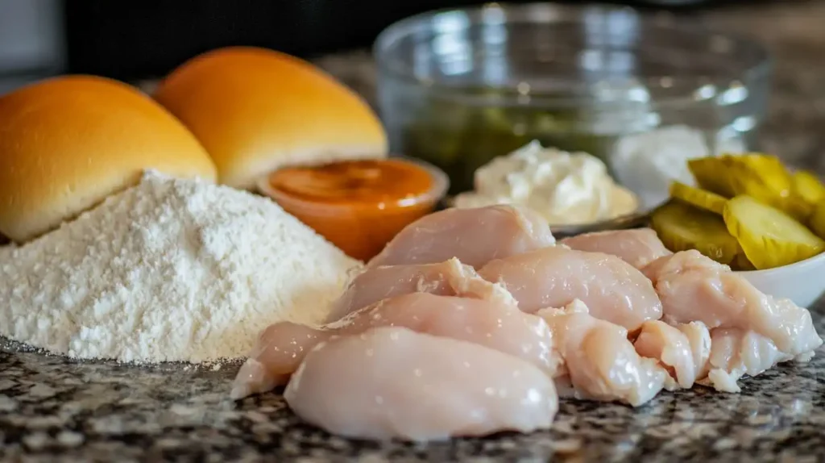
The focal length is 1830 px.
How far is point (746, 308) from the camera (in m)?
0.607
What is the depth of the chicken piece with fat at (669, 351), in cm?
59.5
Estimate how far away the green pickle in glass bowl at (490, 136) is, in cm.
75.4
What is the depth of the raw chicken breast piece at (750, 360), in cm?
60.5
